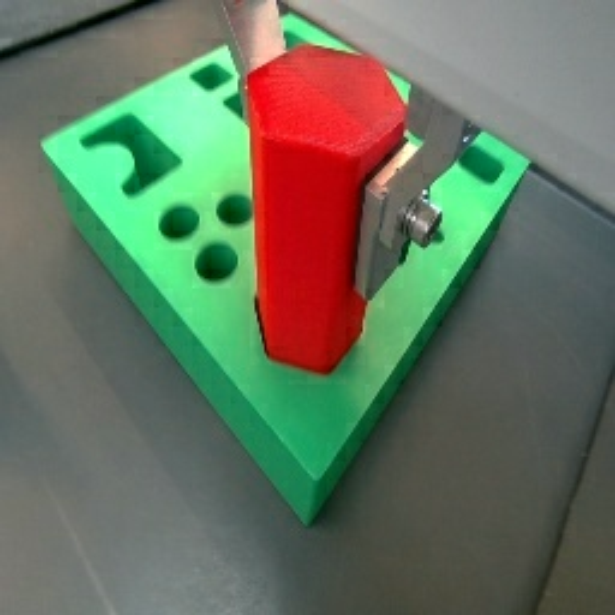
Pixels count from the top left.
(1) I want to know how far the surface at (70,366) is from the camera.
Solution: The surface at (70,366) sits about 22 cm away.
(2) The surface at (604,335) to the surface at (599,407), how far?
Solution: About 5 cm.
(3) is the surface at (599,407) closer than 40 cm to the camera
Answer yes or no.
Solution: Yes
